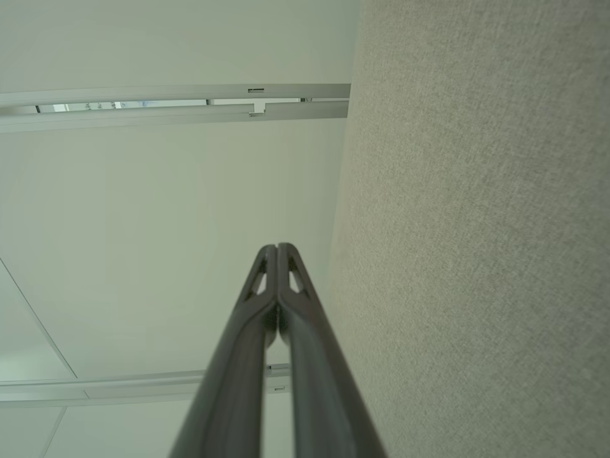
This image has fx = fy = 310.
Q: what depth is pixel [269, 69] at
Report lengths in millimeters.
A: Measured from the camera, pixel [269, 69] is 672 millimeters away.
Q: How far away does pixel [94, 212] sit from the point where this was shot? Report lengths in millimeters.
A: Pixel [94, 212] appears at a camera distance of 766 millimeters.
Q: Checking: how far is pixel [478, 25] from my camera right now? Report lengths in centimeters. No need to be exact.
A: The range from the camera to pixel [478, 25] is 18 centimeters.
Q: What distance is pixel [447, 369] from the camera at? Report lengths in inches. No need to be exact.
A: Pixel [447, 369] is at a depth of 9 inches.
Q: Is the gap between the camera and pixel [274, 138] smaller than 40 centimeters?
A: No
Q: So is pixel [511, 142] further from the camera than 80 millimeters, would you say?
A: Yes
